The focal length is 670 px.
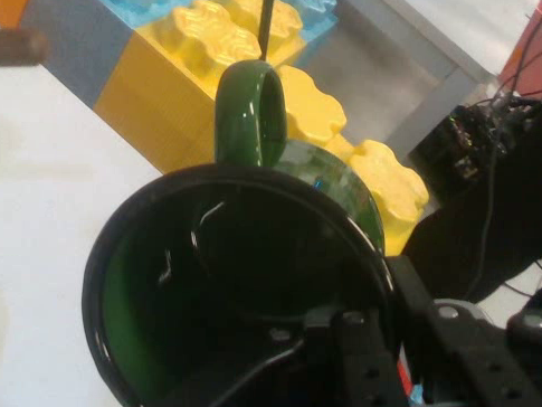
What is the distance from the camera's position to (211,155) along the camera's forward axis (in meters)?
0.90

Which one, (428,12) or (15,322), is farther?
(428,12)

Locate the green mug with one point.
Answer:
(230, 284)

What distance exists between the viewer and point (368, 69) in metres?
2.40

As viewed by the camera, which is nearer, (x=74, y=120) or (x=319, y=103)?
(x=74, y=120)

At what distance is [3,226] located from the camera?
18.68 inches

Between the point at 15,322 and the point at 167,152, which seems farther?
the point at 167,152

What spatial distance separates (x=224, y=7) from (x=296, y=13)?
12.9 centimetres

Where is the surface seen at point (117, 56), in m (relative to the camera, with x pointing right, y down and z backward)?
(-0.199, -0.192, -0.871)

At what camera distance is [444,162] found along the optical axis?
2.00 meters

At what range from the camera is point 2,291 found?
44.5 centimetres

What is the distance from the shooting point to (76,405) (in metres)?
0.43

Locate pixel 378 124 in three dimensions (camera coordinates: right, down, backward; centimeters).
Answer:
(34.8, -25.6, -219.5)

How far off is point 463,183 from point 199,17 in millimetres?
1260

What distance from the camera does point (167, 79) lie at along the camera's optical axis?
0.87 meters

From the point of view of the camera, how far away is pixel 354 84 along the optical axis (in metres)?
2.28

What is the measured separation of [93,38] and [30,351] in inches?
21.39

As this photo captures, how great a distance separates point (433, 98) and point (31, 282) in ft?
3.30
